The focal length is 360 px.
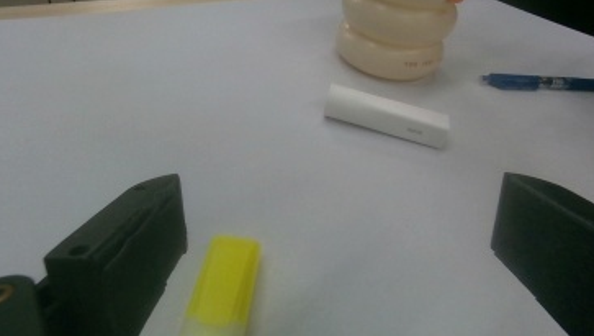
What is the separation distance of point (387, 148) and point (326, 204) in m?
0.07

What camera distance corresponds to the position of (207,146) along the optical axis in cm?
23.0

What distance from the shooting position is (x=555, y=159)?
0.26 metres

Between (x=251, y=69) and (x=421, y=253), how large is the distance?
209 mm

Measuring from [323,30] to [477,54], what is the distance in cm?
17.4

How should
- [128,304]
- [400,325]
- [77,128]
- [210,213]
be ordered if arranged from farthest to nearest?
[77,128] > [210,213] > [400,325] > [128,304]

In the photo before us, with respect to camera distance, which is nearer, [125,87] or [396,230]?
[396,230]

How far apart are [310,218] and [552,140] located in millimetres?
223

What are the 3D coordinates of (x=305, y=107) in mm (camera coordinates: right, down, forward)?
(6, -47, 277)

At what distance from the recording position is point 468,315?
0.534 ft

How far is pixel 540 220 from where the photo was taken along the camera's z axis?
3.00 inches

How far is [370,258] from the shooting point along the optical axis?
7.12 inches

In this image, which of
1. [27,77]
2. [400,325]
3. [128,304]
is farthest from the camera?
[27,77]

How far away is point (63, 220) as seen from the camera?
0.586 ft

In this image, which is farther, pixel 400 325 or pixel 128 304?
pixel 400 325

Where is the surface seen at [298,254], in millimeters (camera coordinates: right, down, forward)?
(1, 43, 178)

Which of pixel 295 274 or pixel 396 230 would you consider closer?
pixel 295 274

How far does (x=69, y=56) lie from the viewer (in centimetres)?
29.3

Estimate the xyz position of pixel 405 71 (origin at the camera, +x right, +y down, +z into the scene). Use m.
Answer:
(0.094, -0.084, 0.308)

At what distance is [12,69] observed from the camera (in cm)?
27.1

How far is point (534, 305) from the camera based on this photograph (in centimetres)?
17.0

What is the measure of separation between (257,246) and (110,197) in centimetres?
8.8

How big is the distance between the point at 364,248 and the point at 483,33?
0.39 meters
